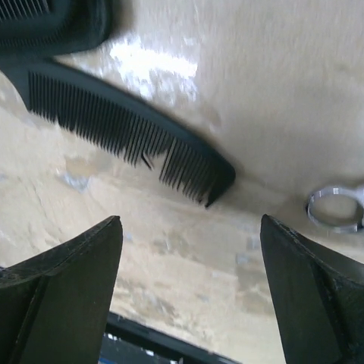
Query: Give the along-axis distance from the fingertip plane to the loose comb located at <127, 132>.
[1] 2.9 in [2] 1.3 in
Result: 2
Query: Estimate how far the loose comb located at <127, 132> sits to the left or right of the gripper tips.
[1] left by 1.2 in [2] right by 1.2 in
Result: 1
